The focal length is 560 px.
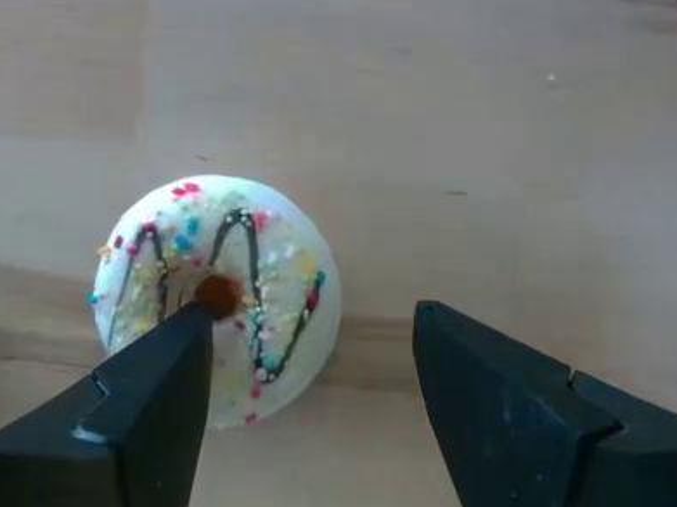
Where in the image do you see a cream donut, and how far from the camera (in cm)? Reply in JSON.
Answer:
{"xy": [217, 295], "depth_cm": 11.2}

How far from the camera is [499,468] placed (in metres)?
0.08

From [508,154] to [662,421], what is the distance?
0.06m

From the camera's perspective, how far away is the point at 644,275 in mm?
122

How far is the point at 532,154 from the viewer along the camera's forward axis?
11.8 centimetres

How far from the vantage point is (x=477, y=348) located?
8.8 centimetres

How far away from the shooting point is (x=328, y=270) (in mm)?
116

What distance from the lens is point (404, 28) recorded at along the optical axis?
0.11 meters

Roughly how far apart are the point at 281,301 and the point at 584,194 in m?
0.07

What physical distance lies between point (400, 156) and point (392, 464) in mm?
67

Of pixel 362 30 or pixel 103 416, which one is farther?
pixel 362 30

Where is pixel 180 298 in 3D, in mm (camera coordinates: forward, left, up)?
(111, 32, -9)

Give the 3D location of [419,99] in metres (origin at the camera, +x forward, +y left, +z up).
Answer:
(0.116, -0.016, 0.031)

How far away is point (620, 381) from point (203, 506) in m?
0.10

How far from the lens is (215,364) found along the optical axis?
114 millimetres

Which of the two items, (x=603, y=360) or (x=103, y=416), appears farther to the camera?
(x=603, y=360)

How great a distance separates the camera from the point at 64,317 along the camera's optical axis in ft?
0.40

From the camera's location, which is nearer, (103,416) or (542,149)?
(103,416)
